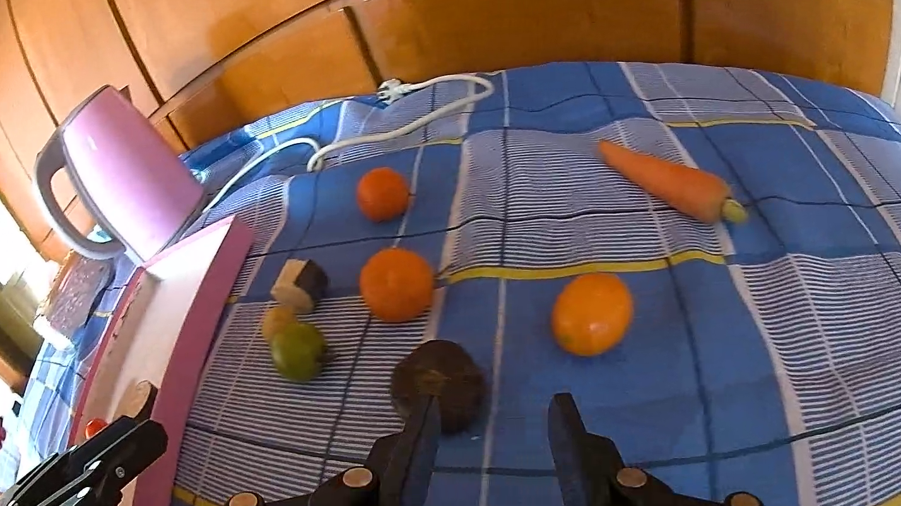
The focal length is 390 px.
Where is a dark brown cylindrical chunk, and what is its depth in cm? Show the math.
Location: (440, 367)
Endpoints: (394, 369), (482, 399)
Apparent size = sqrt((482 - 394)^2 + (399 - 369)^2) = 93 px
Actual size: about 4.2 cm
Distance = focal length * actual size / apparent size = 390 * 4.2 / 93 = 17.6 cm
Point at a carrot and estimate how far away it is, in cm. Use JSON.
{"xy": [692, 191], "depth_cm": 20.1}
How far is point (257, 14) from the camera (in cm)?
32.6
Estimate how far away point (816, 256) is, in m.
0.172
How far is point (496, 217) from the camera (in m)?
0.249
